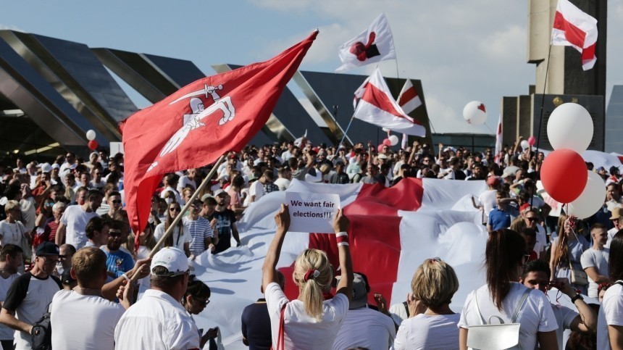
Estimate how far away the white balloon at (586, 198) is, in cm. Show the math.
Edges: (600, 175), (574, 217)
Real size ≈ 38.3 cm
Apparent size = √((600 - 574)² + (217 - 175)²) = 49 px
Focal length ≈ 1730 px
Depth = focal length × real size / apparent size = 1730 × 38.3 / 49 = 1352.2 cm
